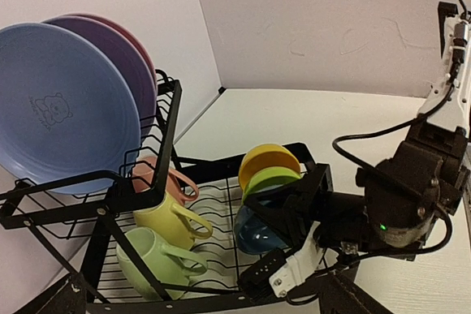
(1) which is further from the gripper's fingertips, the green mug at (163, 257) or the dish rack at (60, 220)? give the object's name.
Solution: The green mug
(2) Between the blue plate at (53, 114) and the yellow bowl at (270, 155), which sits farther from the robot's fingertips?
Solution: The yellow bowl
